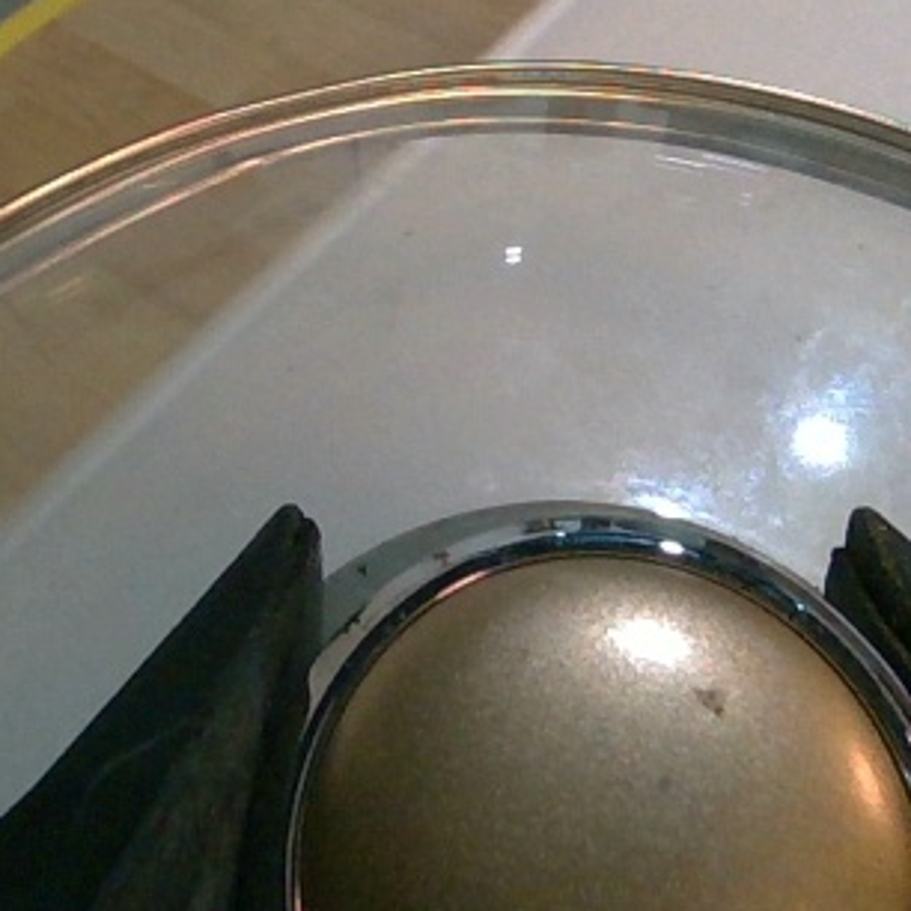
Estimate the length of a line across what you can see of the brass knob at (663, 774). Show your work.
True span: about 3.9 cm
Opposite edges: (311, 774), (906, 774)
Span in the image = 906 - 311 = 595 px
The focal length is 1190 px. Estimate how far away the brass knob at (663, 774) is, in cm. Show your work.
Depth = focal length * true span / span in the image = 1190 * 3.9 / 595 = 7.8 cm
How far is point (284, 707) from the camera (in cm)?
7.8
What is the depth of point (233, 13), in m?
1.624
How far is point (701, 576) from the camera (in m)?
0.085
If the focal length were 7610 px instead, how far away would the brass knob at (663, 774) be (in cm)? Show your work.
Depth = focal length * true span / span in the image = 7610 * 3.9 / 595 = 49.9 cm
